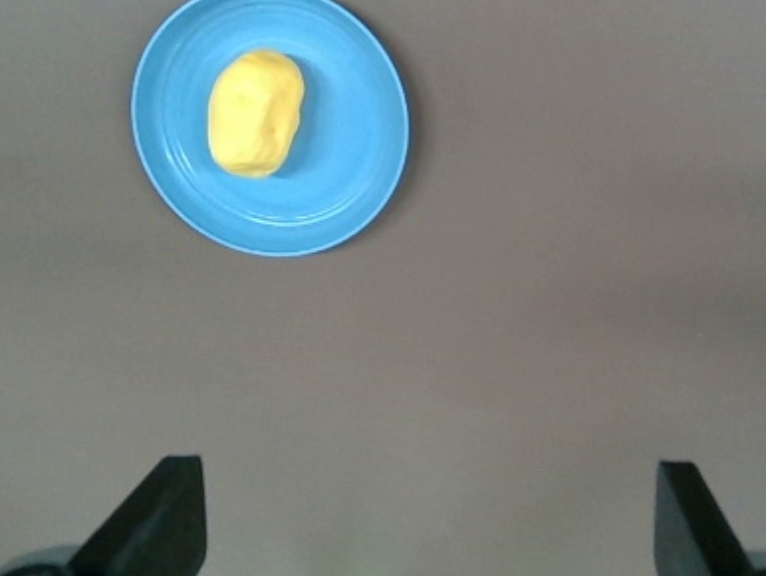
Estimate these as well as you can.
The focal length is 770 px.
- Left/right offset of the plate at [336, 179] with respect to the end effector? Roughly is fine.
- 10 cm to the left
- With 30 cm more along my pointing direction, would I still be short of the plate at [336, 179]? Return a boolean.
- true
